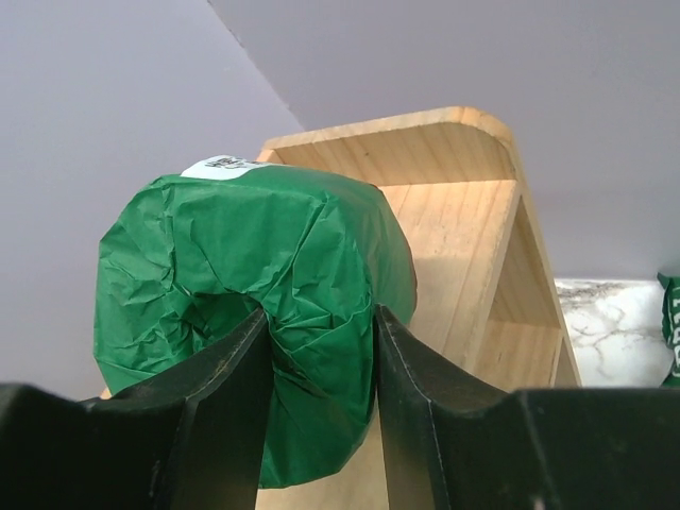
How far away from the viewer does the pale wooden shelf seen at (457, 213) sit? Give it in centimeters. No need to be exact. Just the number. 27
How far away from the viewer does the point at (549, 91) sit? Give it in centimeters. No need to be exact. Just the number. 42
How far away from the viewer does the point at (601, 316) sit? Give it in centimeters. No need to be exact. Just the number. 60
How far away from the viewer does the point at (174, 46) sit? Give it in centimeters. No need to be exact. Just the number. 42
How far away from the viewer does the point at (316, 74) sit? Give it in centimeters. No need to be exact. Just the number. 50
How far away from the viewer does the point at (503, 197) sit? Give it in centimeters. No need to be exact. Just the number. 26
